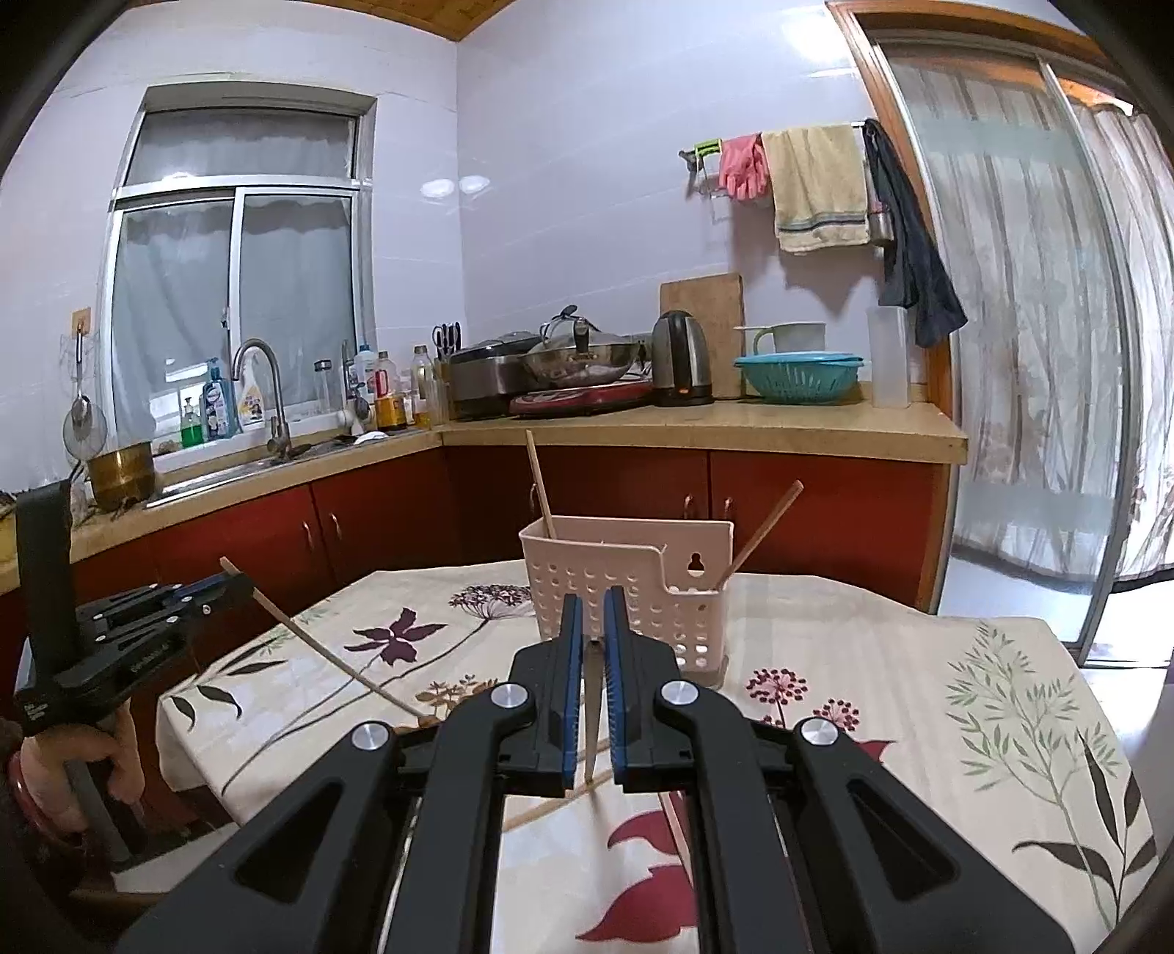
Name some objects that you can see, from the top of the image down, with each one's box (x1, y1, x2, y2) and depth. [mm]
dark blue cloth: [863, 119, 967, 348], 718 mm
yellow towel: [762, 124, 869, 253], 779 mm
pink rubber glove: [718, 134, 770, 201], 867 mm
wooden cutting board: [660, 273, 745, 398], 1109 mm
electric kettle: [652, 310, 714, 407], 978 mm
metal faucet: [231, 338, 291, 461], 1096 mm
teal plastic basket: [734, 352, 864, 404], 821 mm
red induction cooker: [509, 379, 652, 418], 1025 mm
pink plastic basket: [519, 516, 733, 685], 406 mm

